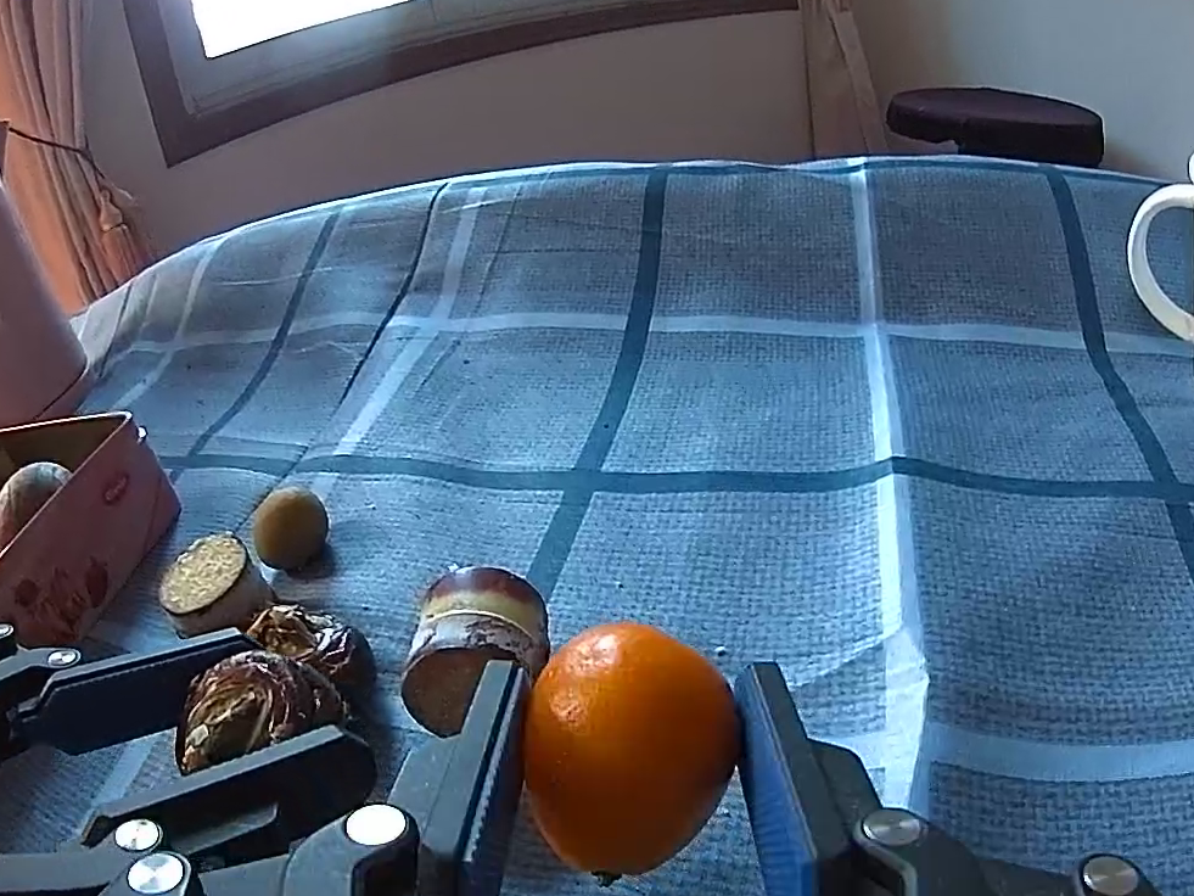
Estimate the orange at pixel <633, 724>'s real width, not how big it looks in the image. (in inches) About 1.3 in, judging by the image.
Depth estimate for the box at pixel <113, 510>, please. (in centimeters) I'd estimate 24.8 cm.
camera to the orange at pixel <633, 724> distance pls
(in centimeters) Close to 10.3 cm.
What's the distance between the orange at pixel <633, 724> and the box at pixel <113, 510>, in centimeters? Roughly 25.2 cm in a straight line.
